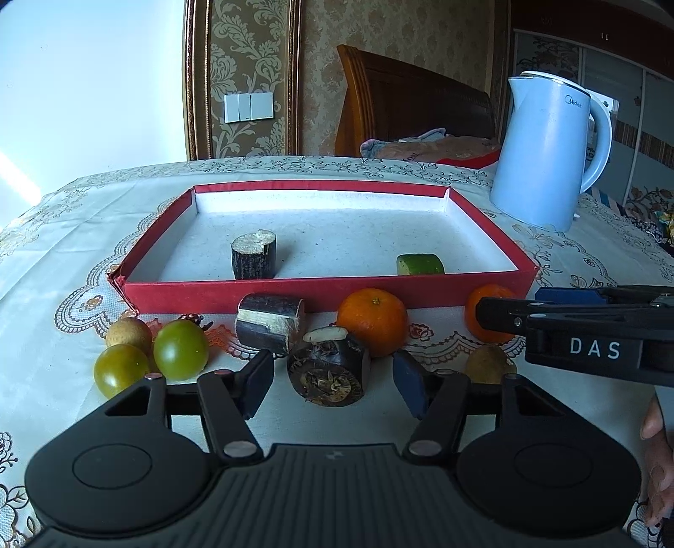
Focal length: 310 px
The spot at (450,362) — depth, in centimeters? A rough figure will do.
about 18 cm
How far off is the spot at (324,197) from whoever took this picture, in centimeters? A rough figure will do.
about 36 cm
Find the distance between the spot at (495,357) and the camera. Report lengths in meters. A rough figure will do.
about 0.15 m
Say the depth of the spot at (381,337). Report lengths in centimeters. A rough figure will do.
about 17 cm
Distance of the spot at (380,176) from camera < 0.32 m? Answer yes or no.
no
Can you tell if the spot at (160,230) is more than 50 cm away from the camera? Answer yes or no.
no
